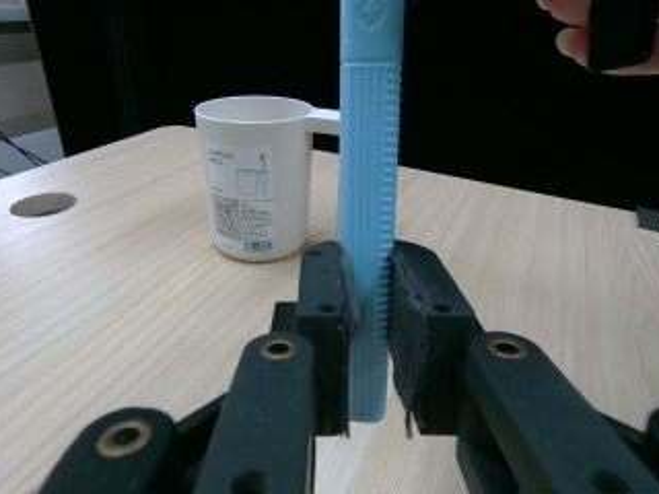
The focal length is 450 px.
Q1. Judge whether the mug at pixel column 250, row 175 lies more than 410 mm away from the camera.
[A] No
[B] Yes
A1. [A]

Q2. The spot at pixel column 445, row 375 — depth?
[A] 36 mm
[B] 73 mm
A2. [B]

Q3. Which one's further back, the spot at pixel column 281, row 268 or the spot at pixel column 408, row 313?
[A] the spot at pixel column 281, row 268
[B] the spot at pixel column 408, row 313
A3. [A]

